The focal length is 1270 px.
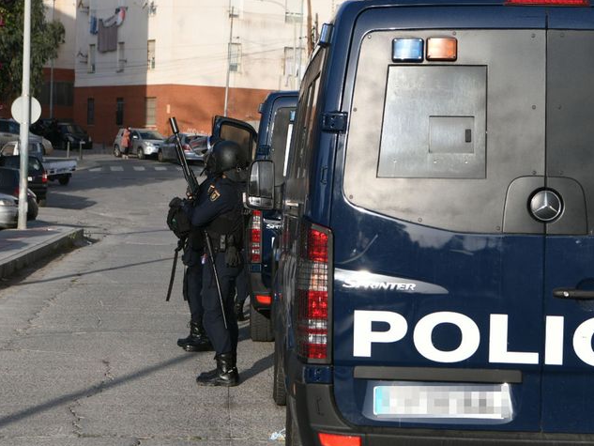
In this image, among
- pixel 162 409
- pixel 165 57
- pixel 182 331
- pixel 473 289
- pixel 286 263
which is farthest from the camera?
pixel 165 57

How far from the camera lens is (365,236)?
4975mm

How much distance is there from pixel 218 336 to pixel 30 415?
1565mm

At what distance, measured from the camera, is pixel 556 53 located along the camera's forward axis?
4.98 meters

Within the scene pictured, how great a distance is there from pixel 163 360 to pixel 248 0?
61642 millimetres

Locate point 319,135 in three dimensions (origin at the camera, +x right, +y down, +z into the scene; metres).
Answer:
(0.09, -0.35, 5.06)

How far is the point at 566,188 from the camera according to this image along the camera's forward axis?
16.3 feet

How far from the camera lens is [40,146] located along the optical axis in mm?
44361

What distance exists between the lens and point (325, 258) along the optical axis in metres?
5.01

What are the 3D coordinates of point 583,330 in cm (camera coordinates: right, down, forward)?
(112, 42, 496)

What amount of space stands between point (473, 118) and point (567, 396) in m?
1.15

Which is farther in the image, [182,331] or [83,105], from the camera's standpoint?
[83,105]

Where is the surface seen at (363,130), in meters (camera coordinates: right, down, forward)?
(0.26, -0.37, 5.00)

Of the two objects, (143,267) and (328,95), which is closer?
(328,95)

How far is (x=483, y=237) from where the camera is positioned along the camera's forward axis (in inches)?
196

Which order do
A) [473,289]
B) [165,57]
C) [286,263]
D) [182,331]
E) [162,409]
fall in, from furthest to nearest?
[165,57] → [182,331] → [162,409] → [286,263] → [473,289]

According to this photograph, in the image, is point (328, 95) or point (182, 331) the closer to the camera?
point (328, 95)

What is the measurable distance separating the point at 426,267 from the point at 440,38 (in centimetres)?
90

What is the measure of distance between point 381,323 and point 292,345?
1.78 feet

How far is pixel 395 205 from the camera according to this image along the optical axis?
4979 millimetres

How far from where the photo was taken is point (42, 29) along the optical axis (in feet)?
183

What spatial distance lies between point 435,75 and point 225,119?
250 inches

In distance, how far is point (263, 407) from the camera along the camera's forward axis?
27.6 feet
